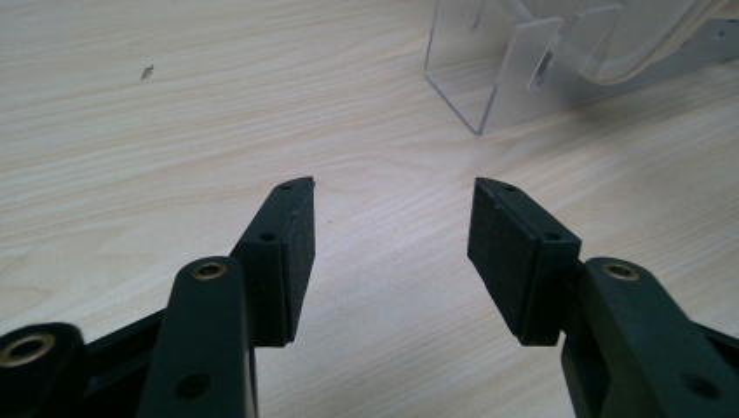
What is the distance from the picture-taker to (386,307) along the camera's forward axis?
15.7cm

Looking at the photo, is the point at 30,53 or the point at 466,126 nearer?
the point at 466,126

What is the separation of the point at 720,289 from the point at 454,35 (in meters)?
0.19

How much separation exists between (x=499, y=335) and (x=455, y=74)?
0.17 meters

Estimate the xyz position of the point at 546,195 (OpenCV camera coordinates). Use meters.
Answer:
(0.094, -0.007, 0.198)

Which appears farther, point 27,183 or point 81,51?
point 81,51

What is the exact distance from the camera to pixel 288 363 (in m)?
0.14

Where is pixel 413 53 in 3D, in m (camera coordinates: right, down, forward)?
(0.033, -0.112, 0.272)

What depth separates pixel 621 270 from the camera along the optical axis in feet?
0.24

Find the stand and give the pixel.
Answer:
[488, 96]

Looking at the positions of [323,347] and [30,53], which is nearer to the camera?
[323,347]

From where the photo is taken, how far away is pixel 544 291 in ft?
0.27

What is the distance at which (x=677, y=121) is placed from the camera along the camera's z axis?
24.1 cm

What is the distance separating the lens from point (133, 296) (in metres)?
0.15

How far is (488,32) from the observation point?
244 mm

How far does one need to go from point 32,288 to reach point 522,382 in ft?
0.66

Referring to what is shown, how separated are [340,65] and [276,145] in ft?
0.28

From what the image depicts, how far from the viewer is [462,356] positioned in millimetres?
147
